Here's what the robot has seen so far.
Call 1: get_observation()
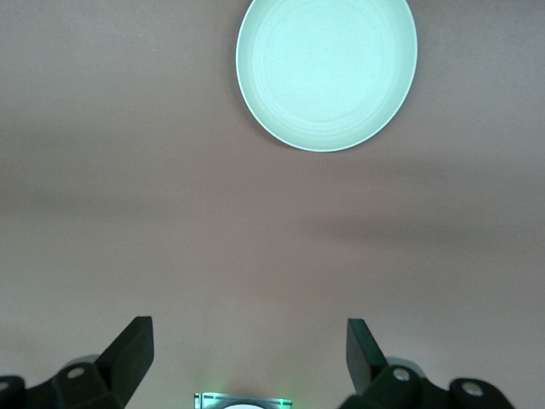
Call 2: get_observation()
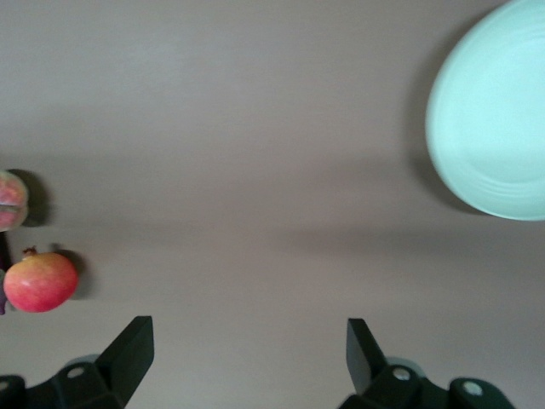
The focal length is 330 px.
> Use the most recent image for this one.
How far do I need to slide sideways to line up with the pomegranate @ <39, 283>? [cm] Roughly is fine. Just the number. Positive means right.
-28
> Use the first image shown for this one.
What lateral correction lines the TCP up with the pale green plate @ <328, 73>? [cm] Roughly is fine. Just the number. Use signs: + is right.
8
